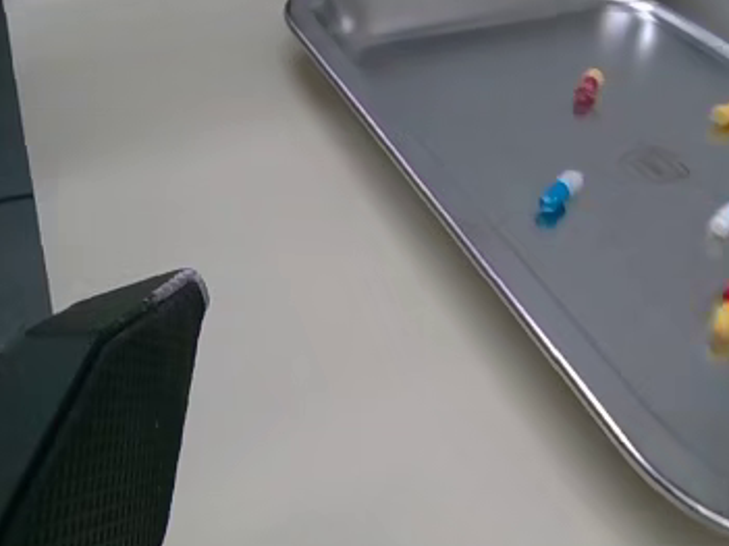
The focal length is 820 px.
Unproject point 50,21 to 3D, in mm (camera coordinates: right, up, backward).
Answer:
(-142, 114, -374)

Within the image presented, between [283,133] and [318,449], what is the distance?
0.467ft

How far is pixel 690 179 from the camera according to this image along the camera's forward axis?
27.5cm

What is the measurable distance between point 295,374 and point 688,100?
206 millimetres

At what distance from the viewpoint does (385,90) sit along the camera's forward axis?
319 millimetres

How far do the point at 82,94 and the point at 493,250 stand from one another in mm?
190

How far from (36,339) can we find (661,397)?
0.165 metres

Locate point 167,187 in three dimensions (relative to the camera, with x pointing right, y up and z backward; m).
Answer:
(-0.065, 0.028, -0.275)

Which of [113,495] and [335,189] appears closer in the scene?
[113,495]

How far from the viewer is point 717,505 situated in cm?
15.4

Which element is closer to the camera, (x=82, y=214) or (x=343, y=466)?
(x=343, y=466)

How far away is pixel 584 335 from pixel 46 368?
14.7 cm

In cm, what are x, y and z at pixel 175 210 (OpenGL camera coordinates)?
(-6.0, 2.0, -26.4)

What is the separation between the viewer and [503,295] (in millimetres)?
207

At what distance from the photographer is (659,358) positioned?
21.2 cm

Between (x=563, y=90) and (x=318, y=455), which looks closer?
(x=318, y=455)

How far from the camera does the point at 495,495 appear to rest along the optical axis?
0.181 metres

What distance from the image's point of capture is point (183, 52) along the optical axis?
34.9cm

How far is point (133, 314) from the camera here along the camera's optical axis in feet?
0.272

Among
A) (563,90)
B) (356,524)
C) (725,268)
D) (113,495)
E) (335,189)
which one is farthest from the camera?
(563,90)

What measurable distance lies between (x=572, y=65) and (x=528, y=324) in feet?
0.593

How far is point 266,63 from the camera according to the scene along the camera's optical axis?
340mm

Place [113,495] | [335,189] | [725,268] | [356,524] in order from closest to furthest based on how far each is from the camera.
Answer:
[113,495], [356,524], [725,268], [335,189]
